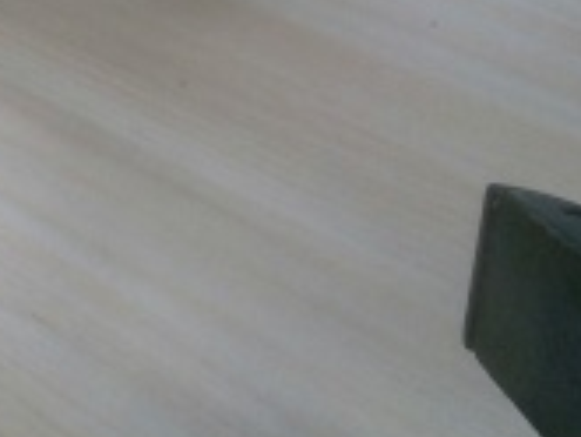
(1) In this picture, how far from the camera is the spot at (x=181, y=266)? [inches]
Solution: ~6 in.
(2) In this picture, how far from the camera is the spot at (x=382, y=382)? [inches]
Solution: ~6 in.
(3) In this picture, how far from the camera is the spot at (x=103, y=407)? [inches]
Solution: ~5 in.
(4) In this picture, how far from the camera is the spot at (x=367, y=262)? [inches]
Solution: ~6 in.
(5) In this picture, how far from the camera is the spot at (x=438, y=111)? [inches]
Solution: ~7 in.
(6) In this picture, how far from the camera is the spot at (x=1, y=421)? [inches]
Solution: ~5 in.
